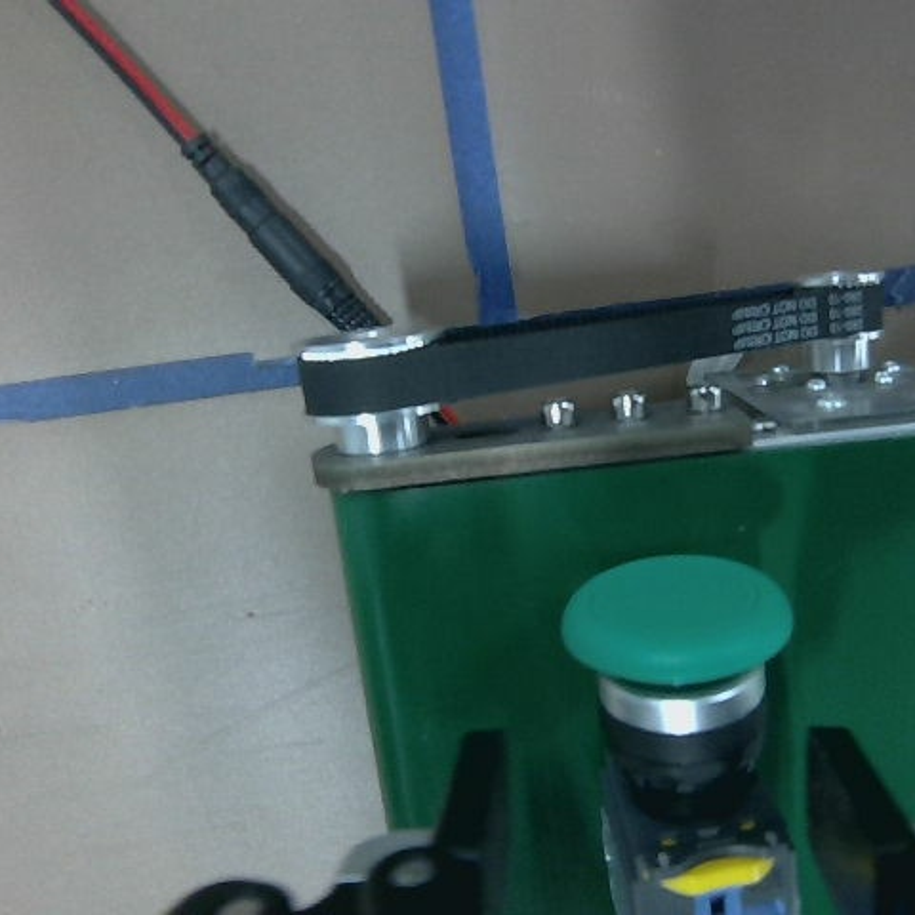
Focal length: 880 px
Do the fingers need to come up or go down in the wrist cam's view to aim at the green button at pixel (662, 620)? Up
